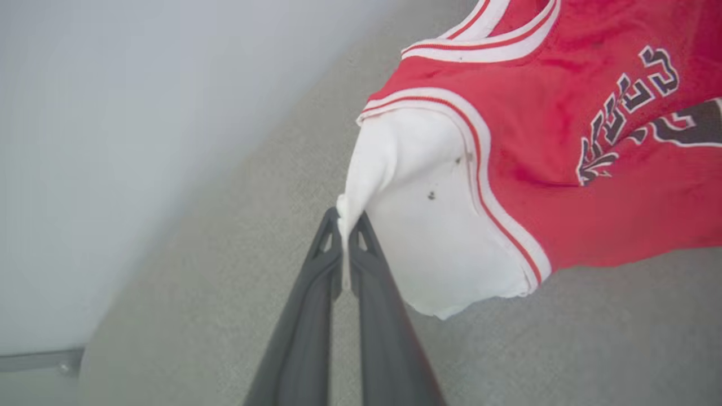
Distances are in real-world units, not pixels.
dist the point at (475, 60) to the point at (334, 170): 159 mm.
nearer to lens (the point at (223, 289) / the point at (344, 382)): The point at (344, 382).
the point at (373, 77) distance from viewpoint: 326 mm.
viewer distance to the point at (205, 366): 248 mm.
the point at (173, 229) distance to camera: 336 mm.
